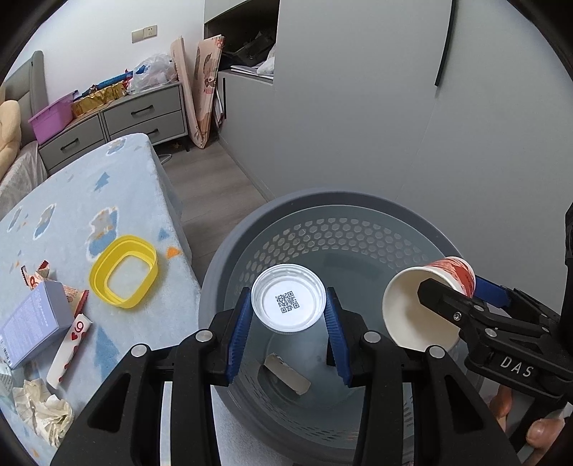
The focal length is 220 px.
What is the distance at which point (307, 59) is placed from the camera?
15.66 inches

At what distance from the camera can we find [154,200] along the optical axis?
9.38 inches

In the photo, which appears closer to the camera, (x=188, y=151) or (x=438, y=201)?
(x=438, y=201)

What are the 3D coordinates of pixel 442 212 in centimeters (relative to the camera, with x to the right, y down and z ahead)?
(25.8, -5.5, 30.0)

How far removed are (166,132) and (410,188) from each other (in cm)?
125.4

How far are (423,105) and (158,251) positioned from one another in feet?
1.35

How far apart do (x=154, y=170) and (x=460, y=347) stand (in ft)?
1.51

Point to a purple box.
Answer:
(34, 324)

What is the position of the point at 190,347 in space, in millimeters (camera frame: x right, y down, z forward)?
(-35, 37, 67)

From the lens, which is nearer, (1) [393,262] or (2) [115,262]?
(2) [115,262]

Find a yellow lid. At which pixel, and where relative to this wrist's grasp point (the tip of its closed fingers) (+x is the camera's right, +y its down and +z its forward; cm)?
(124,271), offset (-16.1, -0.8, 4.2)

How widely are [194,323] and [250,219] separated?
0.328 ft

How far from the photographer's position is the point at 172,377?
63 millimetres

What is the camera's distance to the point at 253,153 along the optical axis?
0.89 metres

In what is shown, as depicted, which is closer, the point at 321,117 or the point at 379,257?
the point at 379,257

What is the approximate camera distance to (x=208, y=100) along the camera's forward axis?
3.296 feet

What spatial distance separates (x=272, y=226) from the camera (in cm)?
21.5

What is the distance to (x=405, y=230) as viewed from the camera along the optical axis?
0.23m

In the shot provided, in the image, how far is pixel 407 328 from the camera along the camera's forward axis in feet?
0.49
